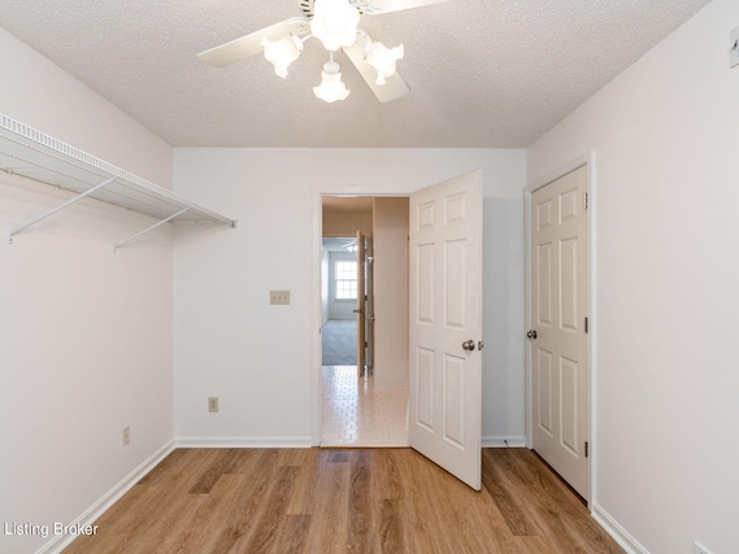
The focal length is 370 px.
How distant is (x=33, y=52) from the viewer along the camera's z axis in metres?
1.65

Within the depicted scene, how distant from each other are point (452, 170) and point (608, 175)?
1.19 metres

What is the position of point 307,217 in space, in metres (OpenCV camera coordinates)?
(-0.49, -0.47, 2.93)

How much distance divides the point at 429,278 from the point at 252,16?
1.86m

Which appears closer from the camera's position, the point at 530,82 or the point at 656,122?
the point at 656,122

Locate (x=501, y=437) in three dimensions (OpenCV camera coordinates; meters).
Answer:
(1.05, 1.27, 2.94)

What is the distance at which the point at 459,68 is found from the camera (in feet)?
5.95

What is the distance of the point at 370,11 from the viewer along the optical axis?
43.8 inches

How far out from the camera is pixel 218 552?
178 centimetres

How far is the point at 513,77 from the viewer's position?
6.27 feet

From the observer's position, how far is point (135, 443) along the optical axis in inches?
95.4

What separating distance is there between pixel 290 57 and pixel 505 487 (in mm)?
2576

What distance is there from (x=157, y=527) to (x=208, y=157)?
2.47 metres

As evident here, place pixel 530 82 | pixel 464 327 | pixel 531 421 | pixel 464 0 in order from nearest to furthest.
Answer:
pixel 464 0 < pixel 530 82 < pixel 464 327 < pixel 531 421

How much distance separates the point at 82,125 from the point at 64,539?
2.09m

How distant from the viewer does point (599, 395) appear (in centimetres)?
206

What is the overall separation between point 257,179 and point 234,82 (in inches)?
41.5

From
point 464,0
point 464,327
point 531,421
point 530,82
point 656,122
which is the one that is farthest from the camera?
point 531,421

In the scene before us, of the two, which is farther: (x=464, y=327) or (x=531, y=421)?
(x=531, y=421)

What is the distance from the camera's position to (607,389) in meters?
2.00

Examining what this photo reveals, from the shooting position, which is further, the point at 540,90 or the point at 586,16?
the point at 540,90

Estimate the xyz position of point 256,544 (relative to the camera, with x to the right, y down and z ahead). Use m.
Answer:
(-0.56, 1.32, 1.83)

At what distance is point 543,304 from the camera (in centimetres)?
266
